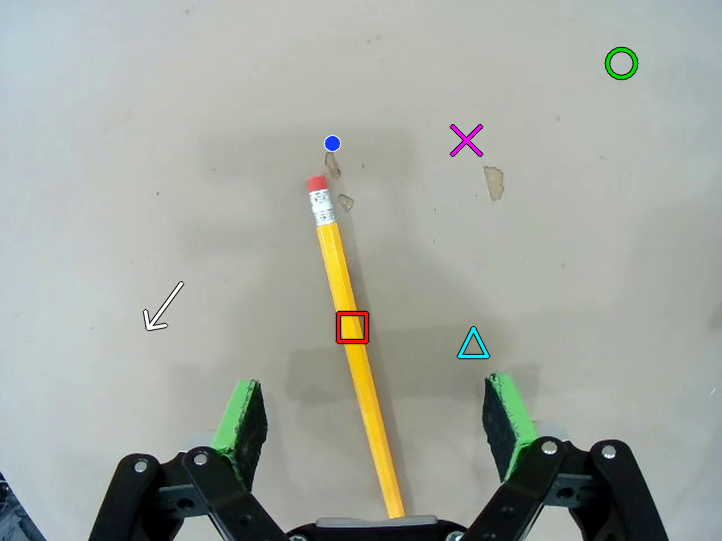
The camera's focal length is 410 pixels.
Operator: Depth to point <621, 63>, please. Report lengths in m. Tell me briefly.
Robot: The depth is 0.124 meters.
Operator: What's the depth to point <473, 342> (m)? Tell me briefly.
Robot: It's roughly 0.152 meters from the lens.
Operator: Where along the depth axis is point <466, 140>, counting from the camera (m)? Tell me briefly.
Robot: Point <466, 140> sits about 0.136 meters away.
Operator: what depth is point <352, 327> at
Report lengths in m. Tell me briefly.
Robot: I'd estimate 0.147 meters.
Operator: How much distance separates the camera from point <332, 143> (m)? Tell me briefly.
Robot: Looks like 0.140 meters.
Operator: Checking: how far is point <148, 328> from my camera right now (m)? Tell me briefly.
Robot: Close to 0.160 meters.
